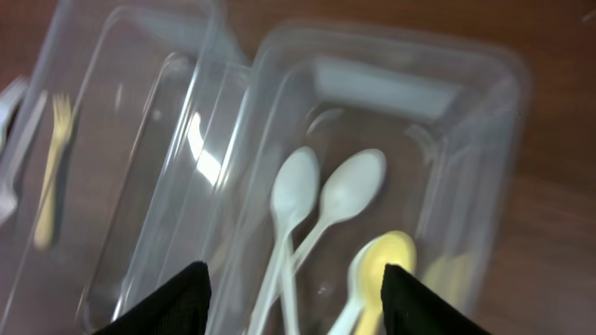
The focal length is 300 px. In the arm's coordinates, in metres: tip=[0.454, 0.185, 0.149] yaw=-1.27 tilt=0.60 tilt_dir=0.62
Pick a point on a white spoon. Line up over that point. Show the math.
White spoon: at (294, 191)
Spot straight below the gripper: (335, 235)
Error right in the image: about -0.029 m
Error up in the image: about 0.034 m
Image right, in the arm's axes = (cos(yaw), sin(yaw)) = (cos(-1.27), sin(-1.27)) = (0.296, -0.955)
Image up, in the arm's axes = (-sin(yaw), cos(yaw)) = (0.955, 0.296)
Move = error right * image right + error up * image up = -0.029 * (0.296, -0.955) + 0.034 * (0.955, 0.296) = (0.024, 0.038) m
New position = tip + move = (0.454, 0.185) + (0.024, 0.038) = (0.478, 0.223) m
Distance to move = sqrt(0.024^2 + 0.038^2) = 0.045 m
Lined up to begin with (within 0.02 m)? 0.045 >= 0.02, so no
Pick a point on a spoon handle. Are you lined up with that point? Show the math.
Spoon handle: at (307, 245)
Spot straight below the gripper: (335, 235)
Error right in the image: about -0.021 m
Error up in the image: about -0.008 m
Image right, in the arm's axes = (cos(yaw), sin(yaw)) = (cos(-1.27), sin(-1.27)) = (0.296, -0.955)
Image up, in the arm's axes = (-sin(yaw), cos(yaw)) = (0.955, 0.296)
Move = error right * image right + error up * image up = -0.021 * (0.296, -0.955) + (-0.008) * (0.955, 0.296) = (-0.014, 0.018) m
New position = tip + move = (0.454, 0.185) + (-0.014, 0.018) = (0.440, 0.203) m
Distance to move = sqrt((-0.014)^2 + 0.018^2) = 0.023 m
Lined up (within 0.02 m)? 0.023 >= 0.02, so no
